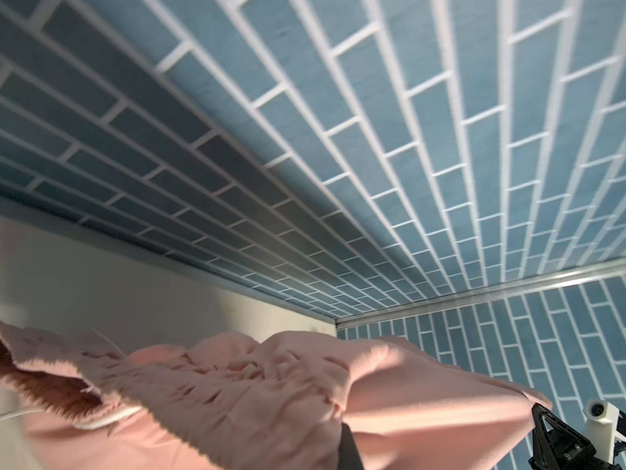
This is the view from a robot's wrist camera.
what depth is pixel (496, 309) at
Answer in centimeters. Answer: About 77.8 cm.
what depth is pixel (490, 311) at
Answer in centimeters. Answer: About 78.3 cm.
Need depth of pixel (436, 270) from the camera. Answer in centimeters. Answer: About 64.9 cm.
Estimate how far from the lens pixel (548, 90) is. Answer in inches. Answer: About 10.1 in.
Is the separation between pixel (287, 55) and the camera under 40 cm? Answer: Yes.
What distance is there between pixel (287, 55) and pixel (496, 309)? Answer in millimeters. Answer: About 832 mm.
